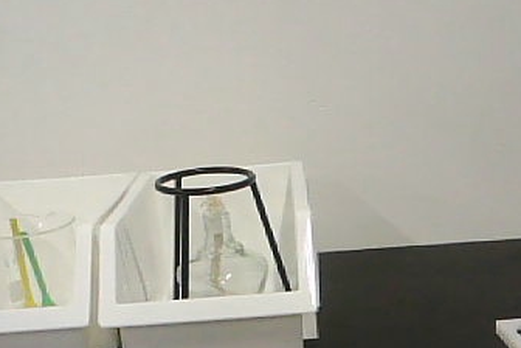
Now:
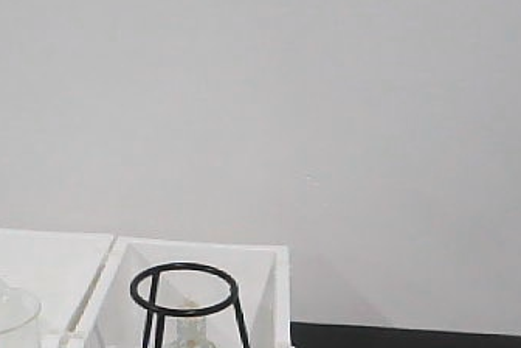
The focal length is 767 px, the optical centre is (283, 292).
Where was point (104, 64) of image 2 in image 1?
[113, 20]
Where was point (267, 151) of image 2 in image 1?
[271, 82]
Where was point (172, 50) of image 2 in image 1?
out of view
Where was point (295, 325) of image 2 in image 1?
[321, 255]
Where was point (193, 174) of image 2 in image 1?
[205, 116]
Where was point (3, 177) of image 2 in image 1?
[33, 144]
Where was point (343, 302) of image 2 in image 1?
[364, 226]
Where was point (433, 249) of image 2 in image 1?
[442, 159]
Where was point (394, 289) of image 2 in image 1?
[411, 206]
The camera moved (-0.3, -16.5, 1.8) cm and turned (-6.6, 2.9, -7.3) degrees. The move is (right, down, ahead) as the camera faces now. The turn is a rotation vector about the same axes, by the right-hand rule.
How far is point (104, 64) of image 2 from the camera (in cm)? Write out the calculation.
In image 1: (113, 20)
Lens distortion: small
Corrected for the turn = (113, 20) rotated by (6.6, -2.9, 7.3) degrees = (106, -112)
Shift in y = -112 - 64 = -176 px
Pixels from centre = -112 - 292 = -404 px
Depth = (focal length * move down - pixels from centre * move ahead) / shift = (767 * (-16.5) - (-404) * 1.8) / (-176) = (-12655.5 - (-727.2)) / (-176) = -11928.3 / (-176) = 67.8 cm
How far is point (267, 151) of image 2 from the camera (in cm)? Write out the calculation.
In image 1: (271, 82)
Lens distortion: small
Corrected for the turn = (271, 82) rotated by (6.6, -2.9, 7.3) degrees = (265, -19)
Shift in y = -19 - 151 = -170 px
Pixels from centre = -19 - 292 = -311 px
Depth = (focal length * move down - pixels from centre * move ahead) / shift = (767 * (-16.5) - (-311) * 1.8) / (-170) = (-12655.5 - (-559.8)) / (-170) = -12095.7 / (-170) = 71.2 cm
